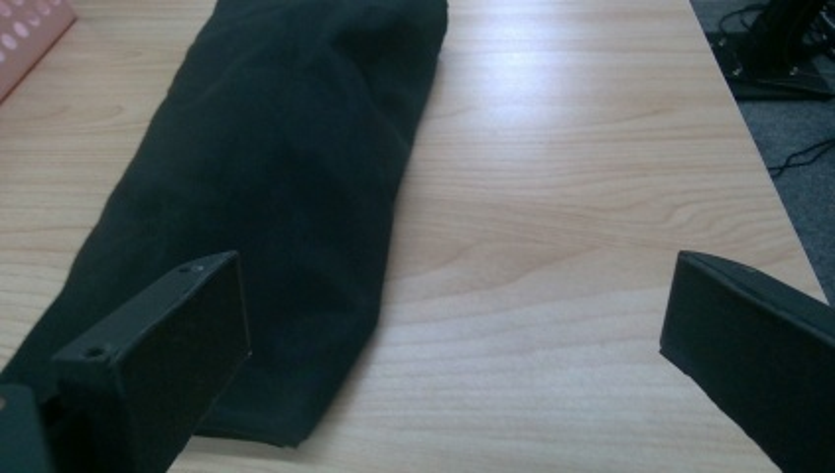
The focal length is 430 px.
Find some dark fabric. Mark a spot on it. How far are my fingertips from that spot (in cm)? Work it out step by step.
Where the fingertips would meet: pixel (450, 261), depth: about 11.2 cm
Dark fabric: pixel (262, 178), depth: about 17.9 cm
Ahead = object depth - fingertip depth = 17.9 - 11.2 = 6.7 cm
Right of the fingertips: about -7.3 cm
Down from the fingertips: about -3.1 cm
Total distance = sqrt(ahead^2 + right^2 + down^2) = sqrt(6.7^2 + (-7.3)^2 + (-3.1)^2) = 10.4 cm
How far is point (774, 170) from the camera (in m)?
1.01
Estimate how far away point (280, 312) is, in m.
0.17
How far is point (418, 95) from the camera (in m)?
0.25
